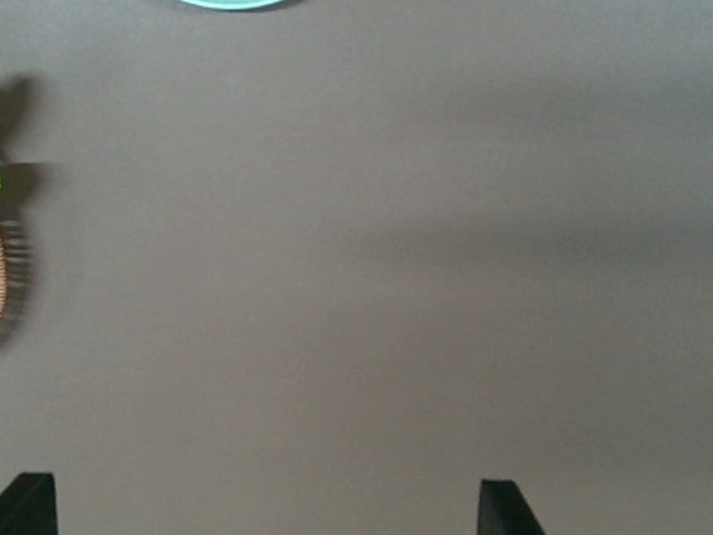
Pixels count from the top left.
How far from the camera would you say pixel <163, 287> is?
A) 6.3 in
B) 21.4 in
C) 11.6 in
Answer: B
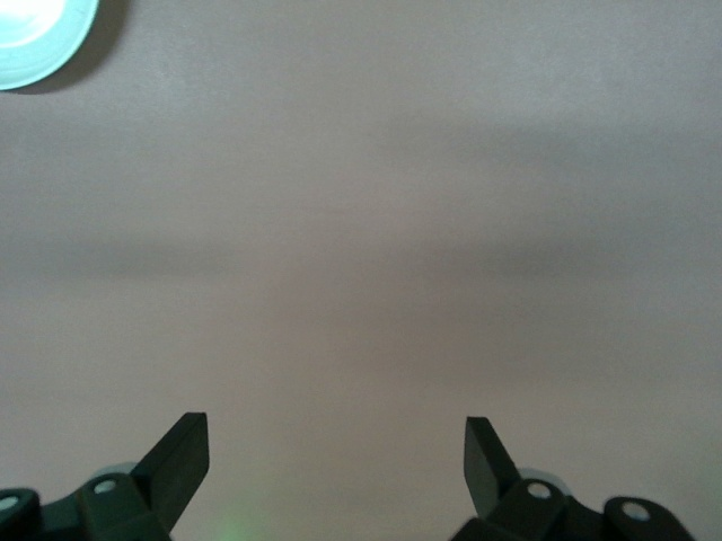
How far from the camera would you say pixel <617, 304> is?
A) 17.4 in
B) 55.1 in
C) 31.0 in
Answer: A
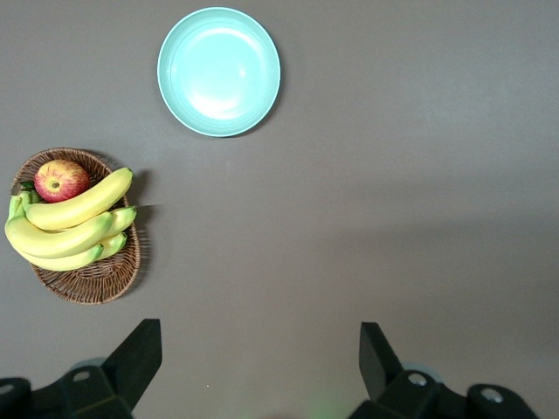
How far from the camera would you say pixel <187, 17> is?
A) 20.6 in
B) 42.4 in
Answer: A
